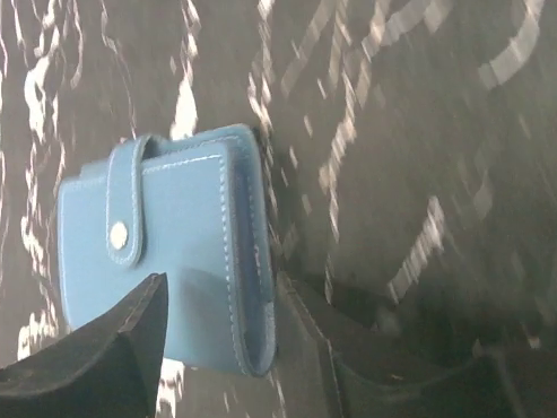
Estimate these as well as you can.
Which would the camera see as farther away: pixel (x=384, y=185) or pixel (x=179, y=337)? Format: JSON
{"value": "pixel (x=179, y=337)"}

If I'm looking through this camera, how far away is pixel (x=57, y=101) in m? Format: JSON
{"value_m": 0.244}

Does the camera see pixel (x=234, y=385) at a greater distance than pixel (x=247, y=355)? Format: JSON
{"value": true}

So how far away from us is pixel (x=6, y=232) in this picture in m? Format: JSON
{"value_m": 0.291}

